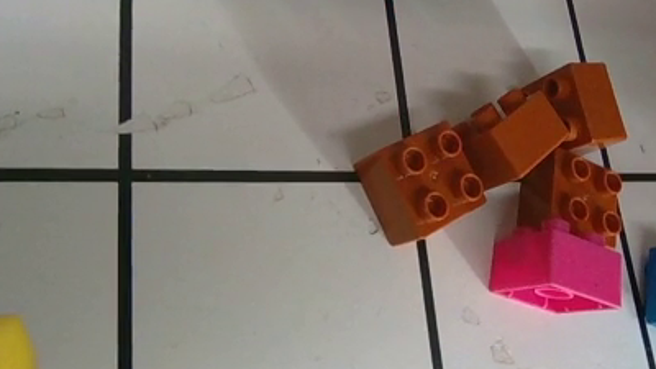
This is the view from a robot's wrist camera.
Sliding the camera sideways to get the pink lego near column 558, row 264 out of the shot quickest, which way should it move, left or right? Left
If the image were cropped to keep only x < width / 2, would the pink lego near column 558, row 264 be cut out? Yes
